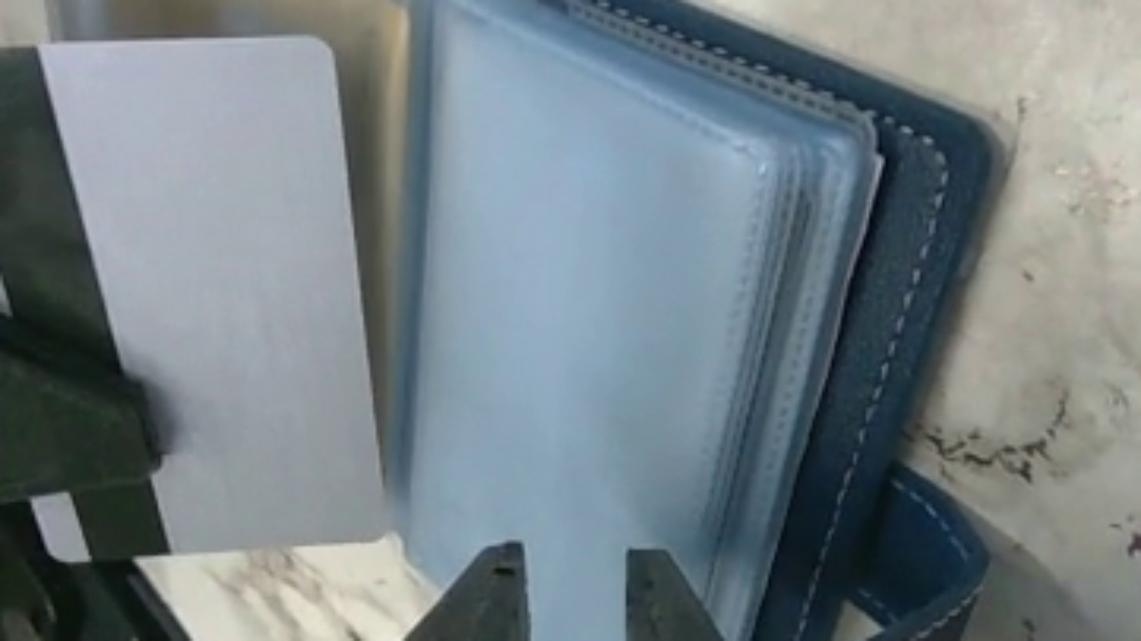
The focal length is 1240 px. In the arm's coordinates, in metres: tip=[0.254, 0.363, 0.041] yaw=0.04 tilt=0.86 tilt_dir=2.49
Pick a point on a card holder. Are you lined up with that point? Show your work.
Card holder: pixel (877, 538)
Spot straight below the gripper: (654, 532)
Error right in the picture ≈ 0.025 m
Error up in the picture ≈ 0.003 m
Picture right, in the arm's axes = (cos(yaw), sin(yaw)) = (cos(0.04), sin(0.04)) = (0.999, 0.040)
Picture up, in the arm's axes = (-sin(yaw), cos(yaw)) = (-0.040, 0.999)
Move = error right × picture right + error up × picture up = 0.025 × (0.999, 0.040) + 0.003 × (-0.040, 0.999) = (0.025, 0.004) m
New position = tip + move = (0.254, 0.363) + (0.025, 0.004) = (0.279, 0.367) m
Length of the move = √(0.025² + 0.004²) = 0.025 m
Lined up (within 0.02 m)? 0.025 ≥ 0.02, so no
